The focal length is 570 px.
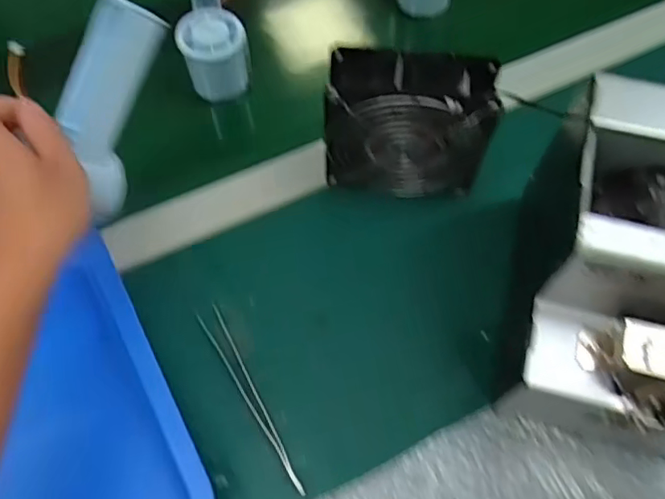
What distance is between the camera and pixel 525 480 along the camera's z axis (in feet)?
1.224

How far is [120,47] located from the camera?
358mm

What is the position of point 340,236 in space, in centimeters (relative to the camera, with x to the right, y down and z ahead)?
(0.7, -1.1, 49.2)

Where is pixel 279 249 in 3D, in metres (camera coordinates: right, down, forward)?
(-0.045, 0.000, 0.482)

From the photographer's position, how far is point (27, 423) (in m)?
0.395

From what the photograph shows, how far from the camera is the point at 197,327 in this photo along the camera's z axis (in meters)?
0.419

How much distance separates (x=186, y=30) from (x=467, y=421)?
38.7 cm

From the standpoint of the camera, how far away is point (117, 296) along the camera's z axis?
39.9 cm

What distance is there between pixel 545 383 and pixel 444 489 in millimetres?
97

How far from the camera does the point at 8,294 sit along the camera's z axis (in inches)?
11.27

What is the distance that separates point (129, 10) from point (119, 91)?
49 mm

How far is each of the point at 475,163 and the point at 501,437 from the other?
202 millimetres

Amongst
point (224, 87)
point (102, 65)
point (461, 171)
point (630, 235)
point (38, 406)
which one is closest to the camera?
point (630, 235)

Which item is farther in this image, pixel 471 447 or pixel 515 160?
pixel 515 160

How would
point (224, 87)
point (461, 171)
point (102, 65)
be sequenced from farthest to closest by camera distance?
1. point (224, 87)
2. point (461, 171)
3. point (102, 65)

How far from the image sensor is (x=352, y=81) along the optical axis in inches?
15.42

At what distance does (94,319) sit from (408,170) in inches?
10.33

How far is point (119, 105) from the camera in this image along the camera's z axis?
372mm

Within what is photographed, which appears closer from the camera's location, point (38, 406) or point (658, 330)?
point (658, 330)

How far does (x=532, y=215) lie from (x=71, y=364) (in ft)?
1.197

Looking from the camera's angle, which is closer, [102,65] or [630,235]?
[630,235]

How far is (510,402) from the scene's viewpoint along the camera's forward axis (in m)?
0.401

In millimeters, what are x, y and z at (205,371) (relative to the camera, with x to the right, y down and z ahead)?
(-89, 86, 403)
